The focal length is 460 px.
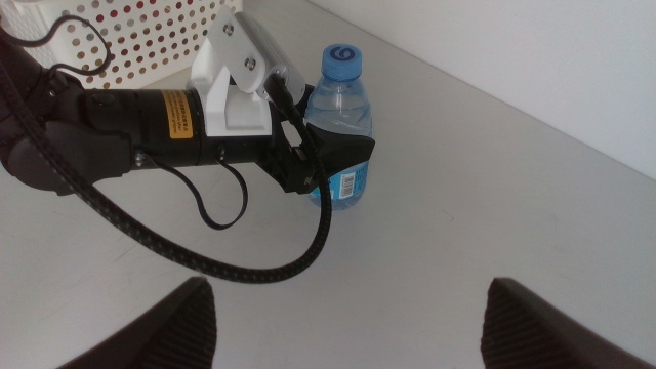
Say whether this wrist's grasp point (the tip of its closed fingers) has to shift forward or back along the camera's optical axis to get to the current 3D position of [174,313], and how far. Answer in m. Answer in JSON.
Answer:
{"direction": "back", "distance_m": 0.025}

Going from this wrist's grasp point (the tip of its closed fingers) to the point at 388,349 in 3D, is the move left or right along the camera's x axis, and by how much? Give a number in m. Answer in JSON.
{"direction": "right", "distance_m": 0.044}

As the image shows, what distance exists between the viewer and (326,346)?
38.2cm

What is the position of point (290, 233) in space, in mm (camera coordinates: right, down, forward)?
(-37, 49, 459)

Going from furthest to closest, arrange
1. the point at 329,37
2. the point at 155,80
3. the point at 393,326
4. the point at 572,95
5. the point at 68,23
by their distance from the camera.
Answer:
1. the point at 329,37
2. the point at 155,80
3. the point at 572,95
4. the point at 68,23
5. the point at 393,326

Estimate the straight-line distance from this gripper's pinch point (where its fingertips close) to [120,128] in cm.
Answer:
24.9

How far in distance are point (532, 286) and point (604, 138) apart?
0.230 metres

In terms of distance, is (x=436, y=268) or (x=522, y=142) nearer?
(x=436, y=268)

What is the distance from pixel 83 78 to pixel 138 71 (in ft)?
0.222

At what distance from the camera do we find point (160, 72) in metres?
0.592

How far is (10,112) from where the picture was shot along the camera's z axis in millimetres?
260

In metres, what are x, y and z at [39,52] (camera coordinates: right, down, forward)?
(-0.320, -0.146, 0.518)

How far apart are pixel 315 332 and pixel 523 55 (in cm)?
40.8

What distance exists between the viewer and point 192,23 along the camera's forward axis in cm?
58.7

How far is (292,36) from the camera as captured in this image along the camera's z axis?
0.714 meters

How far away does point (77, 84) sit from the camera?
1.017ft

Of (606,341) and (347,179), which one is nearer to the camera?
(606,341)

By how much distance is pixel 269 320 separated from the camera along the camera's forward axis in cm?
39.5

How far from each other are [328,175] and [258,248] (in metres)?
0.108

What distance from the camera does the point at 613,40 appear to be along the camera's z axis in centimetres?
48.2

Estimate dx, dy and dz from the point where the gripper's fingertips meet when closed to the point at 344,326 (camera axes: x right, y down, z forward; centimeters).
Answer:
(0.8, 9.0, 27.7)

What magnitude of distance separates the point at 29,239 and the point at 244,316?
0.221 metres

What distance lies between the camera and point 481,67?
0.609m

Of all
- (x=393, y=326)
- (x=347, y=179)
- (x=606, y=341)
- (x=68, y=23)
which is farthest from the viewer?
(x=68, y=23)

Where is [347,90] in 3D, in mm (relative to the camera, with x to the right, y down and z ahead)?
(17, -76, 377)

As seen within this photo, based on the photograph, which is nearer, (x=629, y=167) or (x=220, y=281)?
(x=220, y=281)

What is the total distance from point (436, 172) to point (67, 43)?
416mm
